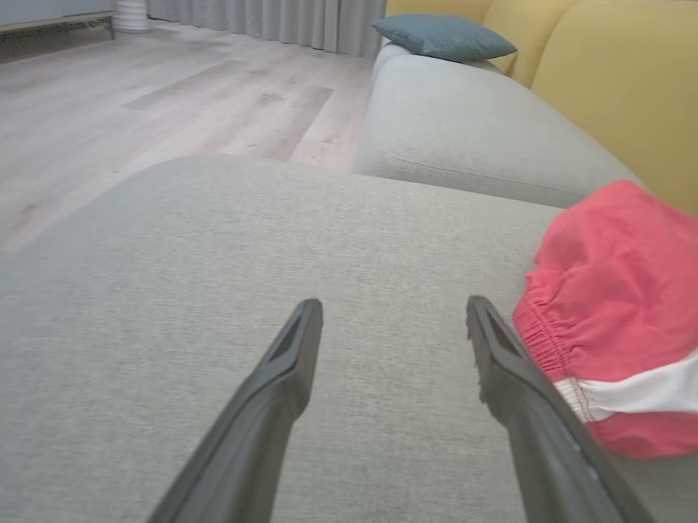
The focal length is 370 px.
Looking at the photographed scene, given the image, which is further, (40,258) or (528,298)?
(40,258)

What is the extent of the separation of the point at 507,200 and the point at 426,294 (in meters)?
0.23

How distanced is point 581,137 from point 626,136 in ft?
0.41

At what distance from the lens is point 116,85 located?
69.87 inches

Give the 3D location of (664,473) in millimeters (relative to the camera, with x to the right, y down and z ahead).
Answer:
(163, 111, 163)

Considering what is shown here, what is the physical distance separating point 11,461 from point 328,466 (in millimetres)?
135

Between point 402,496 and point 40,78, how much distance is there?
2281 mm

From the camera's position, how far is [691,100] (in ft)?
2.02

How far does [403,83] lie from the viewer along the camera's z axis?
958mm

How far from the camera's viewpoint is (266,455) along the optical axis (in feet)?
0.21

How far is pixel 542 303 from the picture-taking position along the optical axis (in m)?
0.20

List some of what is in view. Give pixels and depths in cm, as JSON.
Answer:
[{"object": "garment", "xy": [663, 314], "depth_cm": 16.3}]

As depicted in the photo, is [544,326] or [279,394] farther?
[544,326]

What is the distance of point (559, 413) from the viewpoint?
0.06 meters

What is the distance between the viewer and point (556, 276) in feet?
0.70

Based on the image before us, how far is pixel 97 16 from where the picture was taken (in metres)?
2.37

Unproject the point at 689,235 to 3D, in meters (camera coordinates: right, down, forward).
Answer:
(0.216, -0.018, 0.206)

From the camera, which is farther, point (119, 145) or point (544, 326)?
point (119, 145)
